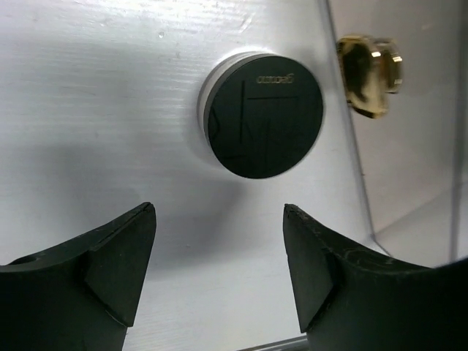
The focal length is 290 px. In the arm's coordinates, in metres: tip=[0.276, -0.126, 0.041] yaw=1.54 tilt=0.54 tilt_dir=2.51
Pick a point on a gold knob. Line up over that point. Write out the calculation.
Gold knob: at (371, 61)
Spot straight below the gripper: (203, 184)
Offset right in the picture ≈ 0.063 m
Offset up in the picture ≈ 0.072 m
Picture right, in the arm's axes = (cos(yaw), sin(yaw)) = (cos(1.54), sin(1.54)) = (0.031, 1.000)
Picture up, in the arm's axes = (-sin(yaw), cos(yaw)) = (-1.000, 0.031)
Move = offset right × picture right + offset up × picture up = 0.063 × (0.031, 1.000) + 0.072 × (-1.000, 0.031) = (-0.070, 0.065) m
Target = tip + move = (0.276, -0.126) + (-0.070, 0.065) = (0.206, -0.061) m
Length of the move = √((-0.070)² + 0.065²) = 0.096 m
Lined up already (within 0.02 m)? 0.096 ≥ 0.02, so no
